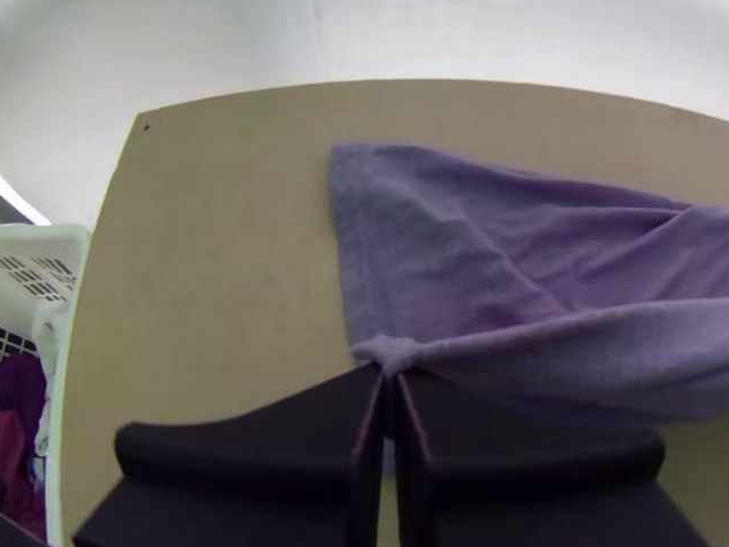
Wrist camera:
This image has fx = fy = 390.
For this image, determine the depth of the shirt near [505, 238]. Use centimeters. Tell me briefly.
The camera is 25.2 centimetres from the shirt near [505, 238].

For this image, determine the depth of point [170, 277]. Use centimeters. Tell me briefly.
The camera is 26.9 centimetres from point [170, 277].

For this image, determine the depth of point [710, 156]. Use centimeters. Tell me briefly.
The camera is 27.2 centimetres from point [710, 156].

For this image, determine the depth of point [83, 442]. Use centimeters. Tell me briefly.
The camera is 22.6 centimetres from point [83, 442].

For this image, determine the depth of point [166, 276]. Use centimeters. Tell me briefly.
The camera is 27.0 centimetres from point [166, 276].

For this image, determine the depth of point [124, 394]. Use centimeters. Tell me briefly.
The camera is 23.9 centimetres from point [124, 394].

